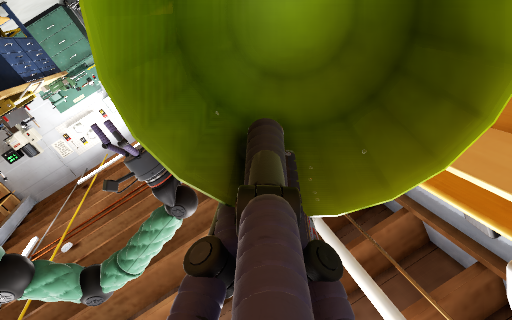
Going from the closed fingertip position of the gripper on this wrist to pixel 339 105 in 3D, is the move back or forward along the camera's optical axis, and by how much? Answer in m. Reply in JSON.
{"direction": "forward", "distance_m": 0.020}

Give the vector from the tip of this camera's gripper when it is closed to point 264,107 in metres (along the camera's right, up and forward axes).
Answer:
(0.001, 0.027, 0.023)

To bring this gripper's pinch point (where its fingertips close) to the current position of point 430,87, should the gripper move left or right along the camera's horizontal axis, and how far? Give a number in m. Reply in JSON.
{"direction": "right", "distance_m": 0.059}

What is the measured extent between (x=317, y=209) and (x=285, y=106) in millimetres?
59

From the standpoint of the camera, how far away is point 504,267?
3.554 ft

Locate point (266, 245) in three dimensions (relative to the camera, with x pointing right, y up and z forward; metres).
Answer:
(0.002, -0.016, 0.064)

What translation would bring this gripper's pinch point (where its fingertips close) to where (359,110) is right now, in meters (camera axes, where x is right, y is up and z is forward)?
(0.041, 0.025, 0.015)

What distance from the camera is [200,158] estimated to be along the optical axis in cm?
11.6

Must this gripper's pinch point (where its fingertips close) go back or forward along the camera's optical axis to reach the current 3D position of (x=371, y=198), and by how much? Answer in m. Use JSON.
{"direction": "back", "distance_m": 0.020}

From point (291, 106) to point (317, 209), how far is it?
5.9cm

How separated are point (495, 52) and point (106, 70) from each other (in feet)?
0.365

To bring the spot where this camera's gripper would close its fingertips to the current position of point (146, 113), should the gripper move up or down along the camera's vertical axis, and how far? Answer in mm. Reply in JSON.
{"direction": "up", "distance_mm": 18}

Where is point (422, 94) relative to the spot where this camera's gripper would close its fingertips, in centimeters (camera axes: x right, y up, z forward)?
(5.7, 2.7, -0.8)

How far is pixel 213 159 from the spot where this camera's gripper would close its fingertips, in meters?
0.022

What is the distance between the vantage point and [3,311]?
2.979 m

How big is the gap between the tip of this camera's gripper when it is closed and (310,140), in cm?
2.7

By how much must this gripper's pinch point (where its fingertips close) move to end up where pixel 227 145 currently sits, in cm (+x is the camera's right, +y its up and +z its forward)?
(-1.4, 0.9, -0.1)

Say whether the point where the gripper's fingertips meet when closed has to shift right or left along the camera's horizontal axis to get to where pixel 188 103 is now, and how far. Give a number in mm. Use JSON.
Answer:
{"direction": "left", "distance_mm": 29}

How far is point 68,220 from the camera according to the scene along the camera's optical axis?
451.9 cm

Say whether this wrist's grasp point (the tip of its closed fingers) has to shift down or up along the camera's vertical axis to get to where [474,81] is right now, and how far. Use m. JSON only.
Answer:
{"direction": "up", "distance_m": 0.028}
